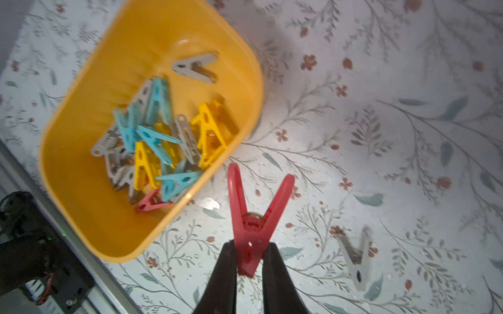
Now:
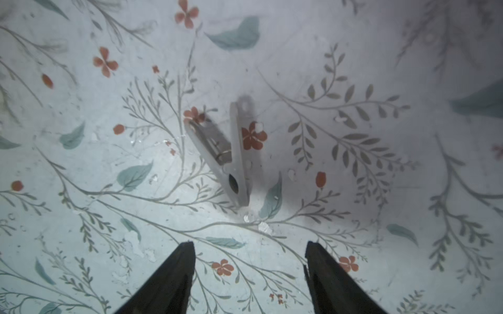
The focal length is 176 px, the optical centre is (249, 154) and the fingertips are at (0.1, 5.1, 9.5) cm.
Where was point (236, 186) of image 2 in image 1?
[359, 278]
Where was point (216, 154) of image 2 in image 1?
[350, 256]
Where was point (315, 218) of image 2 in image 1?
[402, 309]
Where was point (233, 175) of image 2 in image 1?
[360, 272]
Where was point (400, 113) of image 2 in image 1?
[460, 259]
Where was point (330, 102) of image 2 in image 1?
[418, 243]
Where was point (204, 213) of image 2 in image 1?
[327, 286]
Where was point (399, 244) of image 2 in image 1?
out of view
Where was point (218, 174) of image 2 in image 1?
[350, 268]
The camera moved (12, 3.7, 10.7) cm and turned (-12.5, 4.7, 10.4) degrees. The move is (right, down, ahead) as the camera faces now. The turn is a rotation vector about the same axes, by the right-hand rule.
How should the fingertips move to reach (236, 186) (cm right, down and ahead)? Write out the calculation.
Same point in image 1: (359, 278)
Lens distortion: small
With the camera's turn undone = (359, 278) rotated by (12.5, -4.7, -10.4) degrees = (344, 207)
Parallax in x = 344 - 236 = 108 px
Pixels from centre = 344 - 249 = 95 px
Depth = (focal length * move right - pixels from centre * move ahead) / parallax = (176 * 12 - 95 * 10.7) / 108 = (2112 - 1016.5) / 108 = 1095.5 / 108 = 10.1 cm
Right of the camera = (x - centre x) * depth / focal length = (236 - 249) * 10.1 / 176 = -0.7 cm
Down from the camera = (y - centre y) * depth / focal length = (186 - 154) * 10.1 / 176 = 1.8 cm
From the fingertips = (right, down, depth) - fingertips = (-0.7, 1.8, 10.1) - (0.1, 5.1, 9.5) = (-0.8, -3.3, 0.6) cm
Between the fingers? no
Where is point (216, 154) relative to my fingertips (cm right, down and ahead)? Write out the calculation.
Same point in image 1: (350, 256)
Lens distortion: small
With the camera's turn undone = (350, 256) rotated by (12.5, -4.7, -10.4) degrees = (336, 191)
Parallax in x = 336 - 216 = 120 px
Pixels from centre = 336 - 249 = 87 px
Depth = (focal length * move right - pixels from centre * move ahead) / parallax = (176 * 12 - 87 * 10.7) / 120 = (2112 - 930.9) / 120 = 1181.1 / 120 = 9.8 cm
Right of the camera = (x - centre x) * depth / focal length = (216 - 249) * 9.8 / 176 = -1.8 cm
Down from the camera = (y - centre y) * depth / focal length = (154 - 154) * 9.8 / 176 = 0.0 cm
From the fingertips = (right, down, depth) - fingertips = (-1.8, 0.0, 9.8) - (0.1, 5.1, 9.5) = (-1.9, -5.1, 0.3) cm
Between the fingers? no
